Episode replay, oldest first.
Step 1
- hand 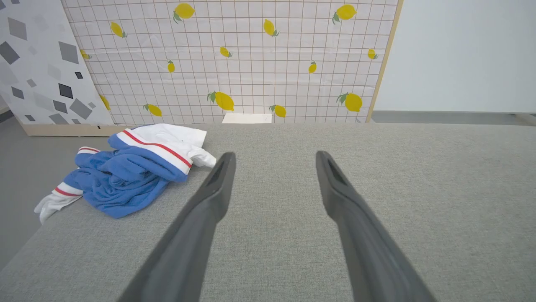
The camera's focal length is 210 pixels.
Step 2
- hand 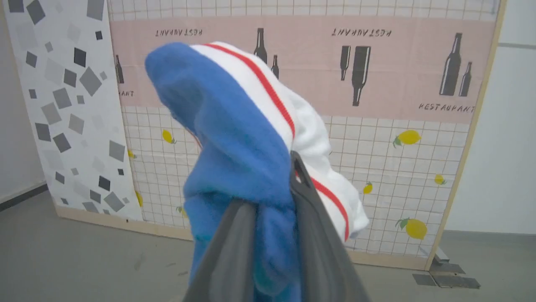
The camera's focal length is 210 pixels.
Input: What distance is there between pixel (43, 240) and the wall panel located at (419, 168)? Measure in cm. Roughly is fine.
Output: 154cm.
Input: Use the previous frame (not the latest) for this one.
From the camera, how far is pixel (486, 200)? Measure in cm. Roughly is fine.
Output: 26cm.
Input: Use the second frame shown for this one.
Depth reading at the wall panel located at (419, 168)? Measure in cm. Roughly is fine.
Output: 64cm.
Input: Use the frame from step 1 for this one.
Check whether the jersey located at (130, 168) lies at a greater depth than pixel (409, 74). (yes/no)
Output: No.
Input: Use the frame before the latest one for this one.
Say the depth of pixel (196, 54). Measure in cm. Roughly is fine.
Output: 78cm.
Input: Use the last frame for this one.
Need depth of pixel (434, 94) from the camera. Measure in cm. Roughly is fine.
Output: 58cm.
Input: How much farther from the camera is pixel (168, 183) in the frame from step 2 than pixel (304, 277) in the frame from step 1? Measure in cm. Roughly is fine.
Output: 63cm.
